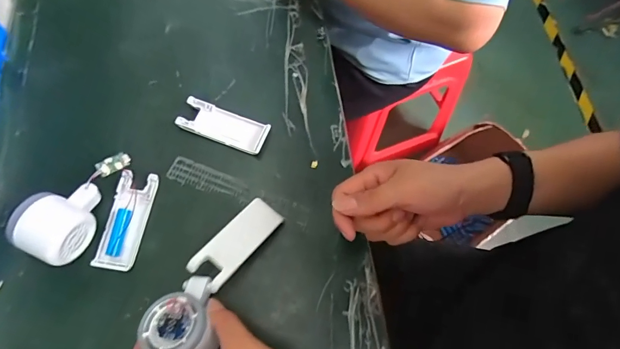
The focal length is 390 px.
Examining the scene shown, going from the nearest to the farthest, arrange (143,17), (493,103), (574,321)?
1. (574,321)
2. (143,17)
3. (493,103)

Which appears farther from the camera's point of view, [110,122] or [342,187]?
[110,122]

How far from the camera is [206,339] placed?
32.5 cm

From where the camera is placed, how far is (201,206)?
1.438 feet

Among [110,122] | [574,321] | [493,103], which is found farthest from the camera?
[493,103]

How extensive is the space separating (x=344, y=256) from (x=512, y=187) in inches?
6.93

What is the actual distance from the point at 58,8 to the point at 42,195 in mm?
284

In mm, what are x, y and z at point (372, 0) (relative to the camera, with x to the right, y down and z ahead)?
(75, -210, 473)

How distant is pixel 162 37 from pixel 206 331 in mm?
379

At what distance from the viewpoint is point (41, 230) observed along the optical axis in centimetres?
37.6

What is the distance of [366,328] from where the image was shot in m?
0.394

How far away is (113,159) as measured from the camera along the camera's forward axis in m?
0.416

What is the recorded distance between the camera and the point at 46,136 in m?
0.455

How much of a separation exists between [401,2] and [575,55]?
1.536 m

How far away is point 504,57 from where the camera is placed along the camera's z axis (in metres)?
1.464

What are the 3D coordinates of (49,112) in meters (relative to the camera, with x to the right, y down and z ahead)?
(-0.310, -0.073, 0.467)

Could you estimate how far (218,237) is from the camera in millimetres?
390

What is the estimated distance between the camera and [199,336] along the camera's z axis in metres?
0.326

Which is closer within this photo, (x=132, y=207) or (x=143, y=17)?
(x=132, y=207)

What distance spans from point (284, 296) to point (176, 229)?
0.457 ft

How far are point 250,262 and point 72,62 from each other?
0.348 meters

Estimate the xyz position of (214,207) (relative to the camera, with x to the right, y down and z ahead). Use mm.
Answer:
(-107, 37, 437)

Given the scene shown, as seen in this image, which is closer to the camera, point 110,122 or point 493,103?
point 110,122
